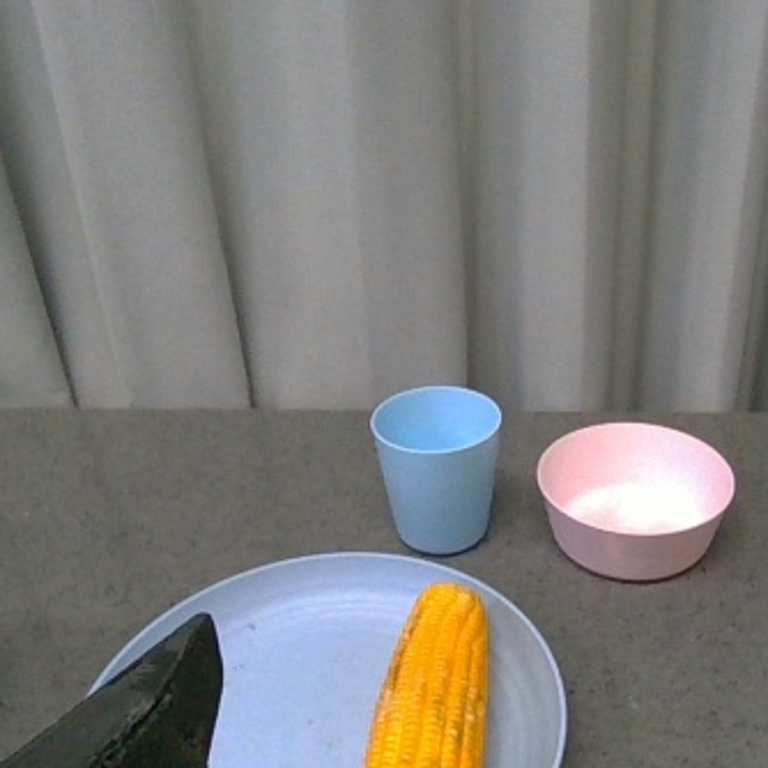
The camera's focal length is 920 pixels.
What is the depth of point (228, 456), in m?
0.660
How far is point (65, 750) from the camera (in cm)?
7.6
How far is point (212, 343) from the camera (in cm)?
69.4
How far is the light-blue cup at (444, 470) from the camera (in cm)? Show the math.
Actual size ≈ 6.6 cm
Edge pixels: (382, 470), (495, 470)
Apparent size = 495 - 382 = 113 px
Distance = focal length * actual size / apparent size = 920 * 6.6 / 113 = 53.7 cm
